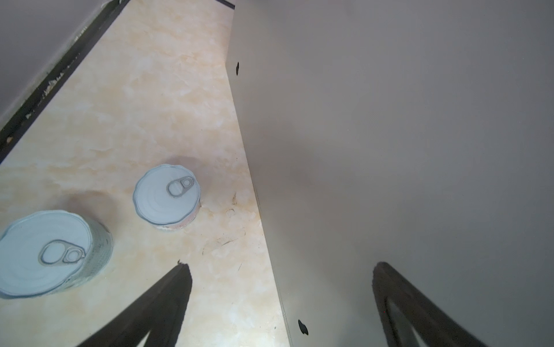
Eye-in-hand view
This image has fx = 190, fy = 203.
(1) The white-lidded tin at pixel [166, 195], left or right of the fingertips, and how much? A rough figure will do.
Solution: For the white-lidded tin at pixel [166, 195]: 5 inches to the left.
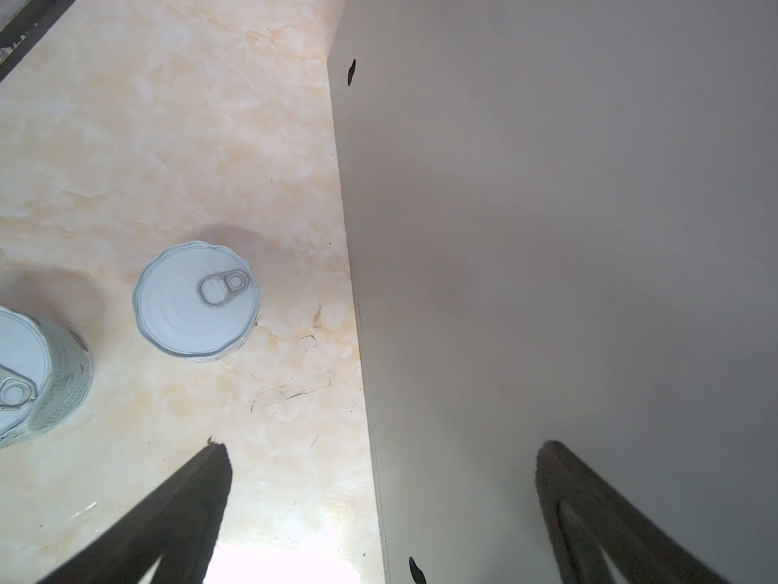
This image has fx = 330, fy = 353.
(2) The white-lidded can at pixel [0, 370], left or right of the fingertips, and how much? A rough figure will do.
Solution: For the white-lidded can at pixel [0, 370]: 8 inches to the left.
